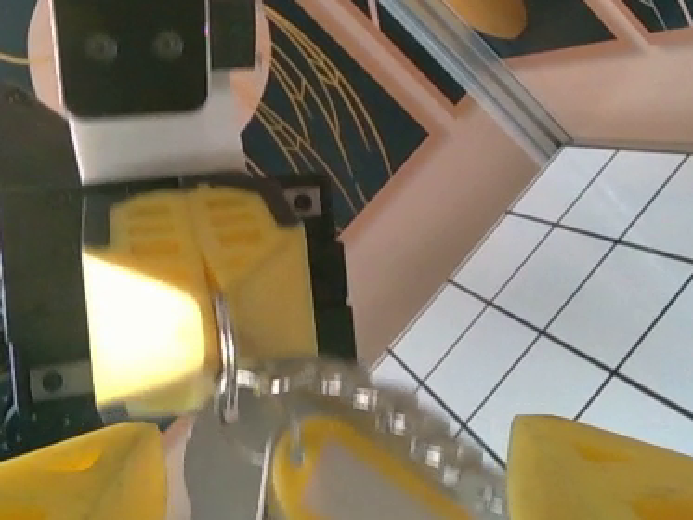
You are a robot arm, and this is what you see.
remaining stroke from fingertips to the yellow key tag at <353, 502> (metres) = 0.025
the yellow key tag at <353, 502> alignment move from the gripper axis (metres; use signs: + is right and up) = [0.004, -0.038]
